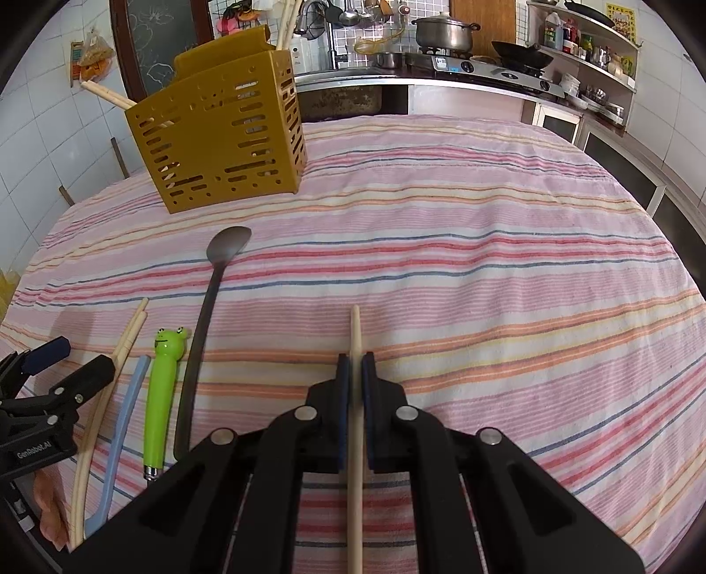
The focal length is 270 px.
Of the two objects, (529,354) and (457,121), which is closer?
(529,354)

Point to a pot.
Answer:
(444, 34)

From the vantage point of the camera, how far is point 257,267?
164 mm

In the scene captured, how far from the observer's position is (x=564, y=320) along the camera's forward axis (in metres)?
0.12

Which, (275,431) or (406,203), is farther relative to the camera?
(406,203)

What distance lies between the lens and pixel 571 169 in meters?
0.23

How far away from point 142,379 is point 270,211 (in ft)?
0.51

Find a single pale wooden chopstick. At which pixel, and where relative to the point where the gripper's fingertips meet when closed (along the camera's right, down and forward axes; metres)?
(355,327), offset (0.000, -0.018, 0.002)

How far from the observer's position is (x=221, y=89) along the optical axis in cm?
14.9

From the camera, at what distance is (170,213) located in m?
0.23

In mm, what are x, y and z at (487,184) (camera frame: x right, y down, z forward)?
(119, -93, 209)

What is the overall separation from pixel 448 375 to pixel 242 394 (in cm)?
9.7

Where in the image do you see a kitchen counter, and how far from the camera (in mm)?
(441, 84), 713 mm

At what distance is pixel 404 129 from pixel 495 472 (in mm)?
340

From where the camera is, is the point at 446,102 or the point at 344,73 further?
the point at 344,73

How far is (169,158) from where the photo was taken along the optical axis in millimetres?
188

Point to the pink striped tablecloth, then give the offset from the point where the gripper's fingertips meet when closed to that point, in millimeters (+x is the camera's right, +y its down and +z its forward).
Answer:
(485, 265), offset (78, -51, 22)

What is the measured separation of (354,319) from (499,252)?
0.10m

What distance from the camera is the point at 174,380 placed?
4.61 inches

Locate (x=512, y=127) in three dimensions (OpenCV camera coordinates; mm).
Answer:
(244, -250, 310)

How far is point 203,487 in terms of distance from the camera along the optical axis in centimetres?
4.3
